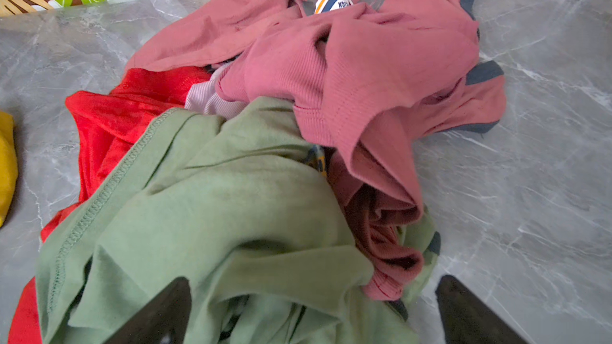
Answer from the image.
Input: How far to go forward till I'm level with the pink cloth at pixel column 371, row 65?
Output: 75 mm
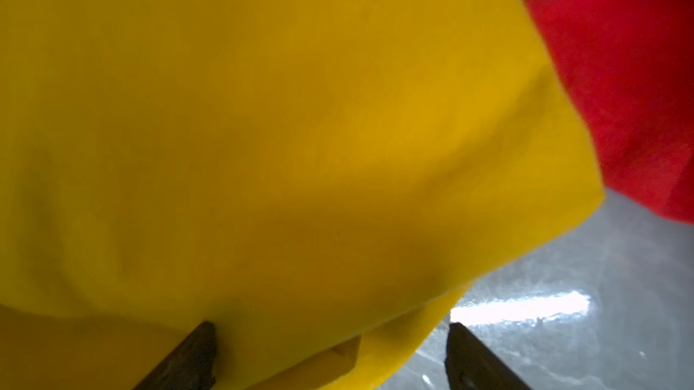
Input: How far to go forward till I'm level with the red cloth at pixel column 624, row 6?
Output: 50 mm
